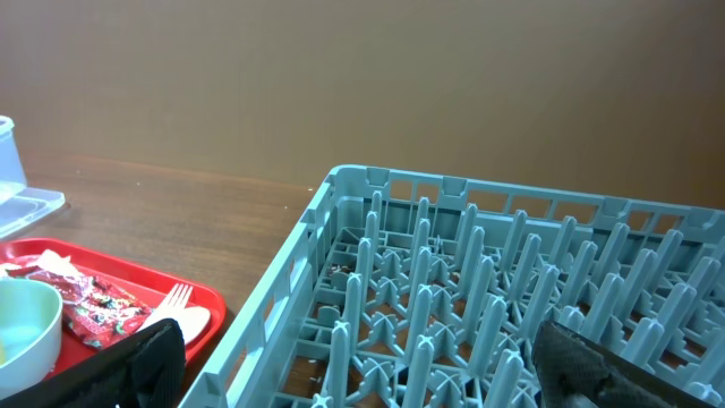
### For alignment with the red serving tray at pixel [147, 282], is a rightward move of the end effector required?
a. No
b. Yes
a.

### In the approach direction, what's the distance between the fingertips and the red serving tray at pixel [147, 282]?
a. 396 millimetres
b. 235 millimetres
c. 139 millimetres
b.

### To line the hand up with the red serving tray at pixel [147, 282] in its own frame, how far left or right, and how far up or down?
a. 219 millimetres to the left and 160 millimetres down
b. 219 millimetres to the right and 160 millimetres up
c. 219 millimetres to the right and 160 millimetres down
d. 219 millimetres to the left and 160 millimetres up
a.

